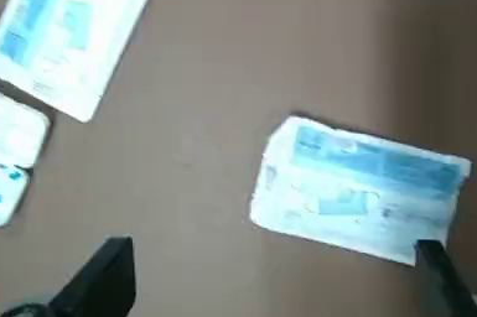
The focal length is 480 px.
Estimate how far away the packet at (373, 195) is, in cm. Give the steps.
Real size ≈ 24.3 cm
Edge pixels: (260, 167), (452, 216)
Size in pixels = √((452 - 260)² + (216 - 167)²) = 198 px
Distance from the camera = focal length × real size / size in pixels = 480 × 24.3 / 198 = 58.9 cm
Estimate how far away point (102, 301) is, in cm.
11.8
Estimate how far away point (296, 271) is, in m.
0.60
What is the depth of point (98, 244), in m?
0.61
